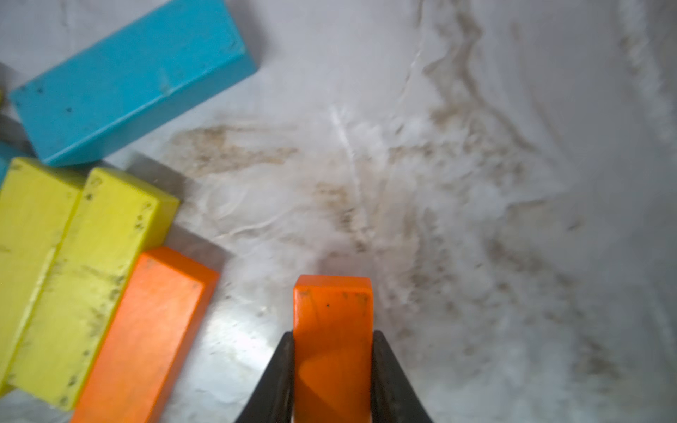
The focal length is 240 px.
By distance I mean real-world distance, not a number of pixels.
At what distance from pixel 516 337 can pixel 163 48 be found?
18.8 cm

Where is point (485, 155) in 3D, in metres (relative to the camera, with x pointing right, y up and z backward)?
(0.068, 0.023, -0.106)

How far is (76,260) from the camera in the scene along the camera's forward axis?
9.5 centimetres

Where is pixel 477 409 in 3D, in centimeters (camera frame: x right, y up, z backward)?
(6.7, -8.7, -11.0)

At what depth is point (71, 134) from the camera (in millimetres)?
93

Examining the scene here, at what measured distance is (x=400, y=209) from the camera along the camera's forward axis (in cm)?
10.7

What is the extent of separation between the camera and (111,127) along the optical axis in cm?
9.3

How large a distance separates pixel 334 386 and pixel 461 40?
0.142 metres

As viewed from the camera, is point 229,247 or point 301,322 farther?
point 229,247

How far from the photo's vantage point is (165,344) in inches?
3.74

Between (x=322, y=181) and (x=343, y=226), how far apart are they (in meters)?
0.021

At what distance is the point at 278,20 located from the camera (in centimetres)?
10.4

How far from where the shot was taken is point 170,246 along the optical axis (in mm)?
108

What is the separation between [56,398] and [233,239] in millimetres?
91

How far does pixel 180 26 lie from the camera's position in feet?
0.299
